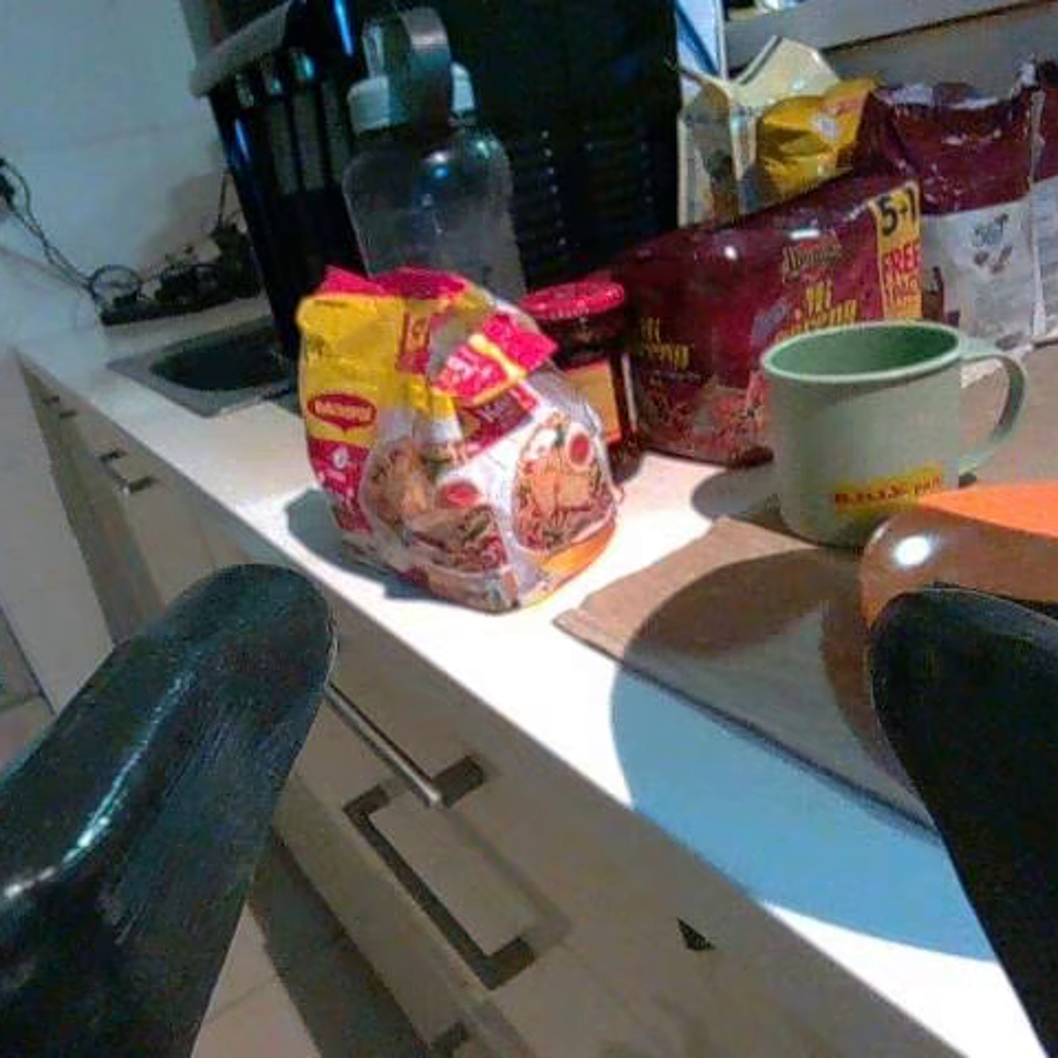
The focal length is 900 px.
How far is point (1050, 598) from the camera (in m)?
0.329
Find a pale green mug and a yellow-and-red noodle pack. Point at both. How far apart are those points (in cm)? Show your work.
Pale green mug: at (869, 430), depth ≈ 35.9 cm
Yellow-and-red noodle pack: at (455, 452), depth ≈ 36.4 cm
Offset across the image ≈ 16.7 cm
Depth offset = 36.4 − 35.9 = 0.5 cm
Distance = √(offset across the image² + depth offset²) = √(16.7² + 0.5²) = 16.7 cm
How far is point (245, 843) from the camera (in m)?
0.080
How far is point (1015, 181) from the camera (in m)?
0.535
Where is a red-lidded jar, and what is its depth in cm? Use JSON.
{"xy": [580, 353], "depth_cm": 47.2}
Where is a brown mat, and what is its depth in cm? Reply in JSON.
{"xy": [783, 664], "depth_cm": 32.1}
